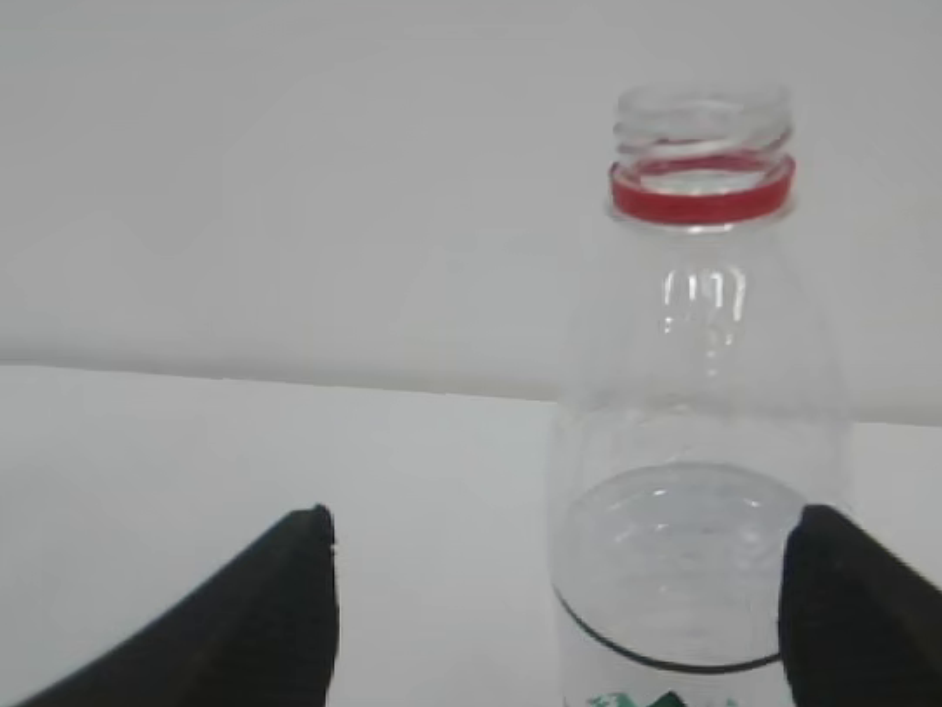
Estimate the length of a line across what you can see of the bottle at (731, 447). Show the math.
Actual size ~ 14.3 cm
Endpoints: (551, 447), (843, 447)
Apparent size = 843 - 551 = 292 px
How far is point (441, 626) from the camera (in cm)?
33.5
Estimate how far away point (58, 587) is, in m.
0.371
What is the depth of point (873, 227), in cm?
40.0
